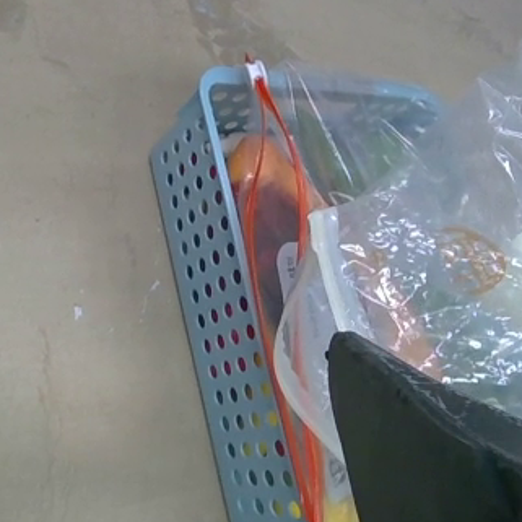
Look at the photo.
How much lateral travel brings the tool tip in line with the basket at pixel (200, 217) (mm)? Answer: For the basket at pixel (200, 217): 25 millimetres to the right.
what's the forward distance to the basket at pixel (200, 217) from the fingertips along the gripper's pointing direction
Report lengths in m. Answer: 0.171 metres.
